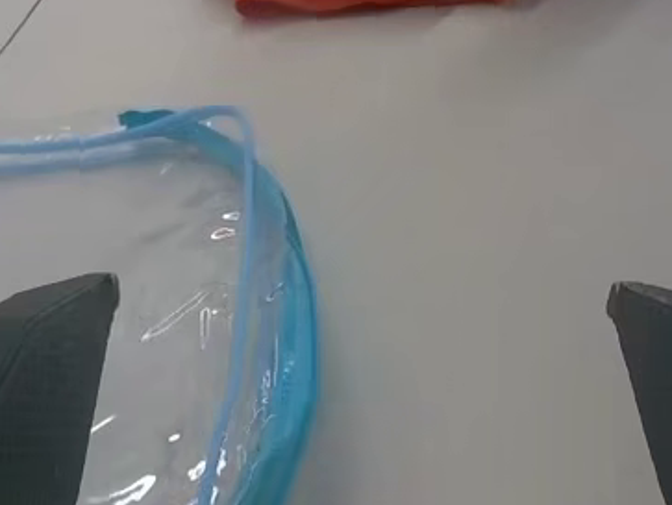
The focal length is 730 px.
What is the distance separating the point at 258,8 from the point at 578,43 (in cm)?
18.2

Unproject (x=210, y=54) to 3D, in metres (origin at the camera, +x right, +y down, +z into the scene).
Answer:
(-0.071, -0.111, 0.405)

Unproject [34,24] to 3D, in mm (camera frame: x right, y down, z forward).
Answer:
(-199, -150, 472)

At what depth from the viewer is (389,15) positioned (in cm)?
40.2

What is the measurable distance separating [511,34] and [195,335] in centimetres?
22.9

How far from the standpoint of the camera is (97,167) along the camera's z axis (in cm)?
34.6

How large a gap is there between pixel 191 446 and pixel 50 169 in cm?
18.7

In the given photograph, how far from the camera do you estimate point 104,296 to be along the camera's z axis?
0.10 m

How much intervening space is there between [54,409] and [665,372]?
0.231 ft

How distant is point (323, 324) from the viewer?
0.833ft

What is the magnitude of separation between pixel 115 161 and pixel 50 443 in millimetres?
290

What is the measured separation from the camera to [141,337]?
0.865 feet

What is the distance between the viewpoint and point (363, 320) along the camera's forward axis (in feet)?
0.83

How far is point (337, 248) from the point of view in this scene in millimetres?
280

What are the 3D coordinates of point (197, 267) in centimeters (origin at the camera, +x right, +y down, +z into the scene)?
(-5.5, 0.6, 28.5)

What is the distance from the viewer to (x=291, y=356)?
233mm

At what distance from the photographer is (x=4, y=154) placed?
0.37 m
